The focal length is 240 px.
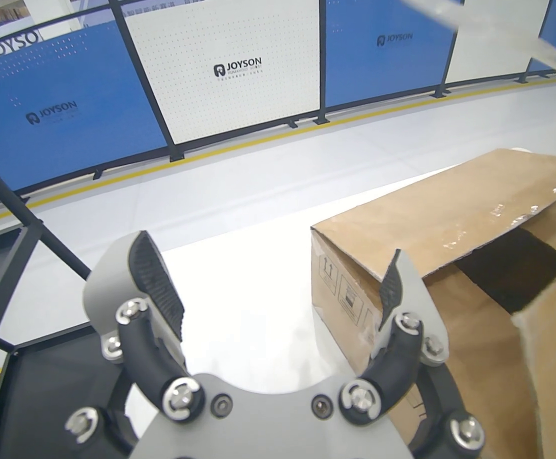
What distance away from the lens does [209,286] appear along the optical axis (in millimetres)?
402

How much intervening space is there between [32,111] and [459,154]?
10.462ft

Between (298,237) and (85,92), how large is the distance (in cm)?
218.3

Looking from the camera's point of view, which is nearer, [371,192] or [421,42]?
[371,192]

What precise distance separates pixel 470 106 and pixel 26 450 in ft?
11.945

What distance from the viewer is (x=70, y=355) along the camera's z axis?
564 mm

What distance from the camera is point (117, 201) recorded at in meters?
1.806

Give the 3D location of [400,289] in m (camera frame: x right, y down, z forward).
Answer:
(0.049, 0.024, 0.095)

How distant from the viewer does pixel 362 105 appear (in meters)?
2.602

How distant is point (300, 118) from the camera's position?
239.9cm

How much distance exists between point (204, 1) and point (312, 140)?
1.282 metres

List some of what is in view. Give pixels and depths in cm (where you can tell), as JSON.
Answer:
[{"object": "box", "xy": [446, 234], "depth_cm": 20.5}, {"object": "tape", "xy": [446, 3]}]

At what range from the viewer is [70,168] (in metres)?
1.963

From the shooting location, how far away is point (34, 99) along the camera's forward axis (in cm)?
159.0

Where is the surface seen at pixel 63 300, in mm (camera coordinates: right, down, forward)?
(-1124, 368, 1155)

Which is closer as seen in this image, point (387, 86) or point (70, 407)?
point (70, 407)

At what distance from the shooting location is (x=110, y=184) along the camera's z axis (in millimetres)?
2020

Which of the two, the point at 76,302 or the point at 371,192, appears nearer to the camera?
the point at 371,192
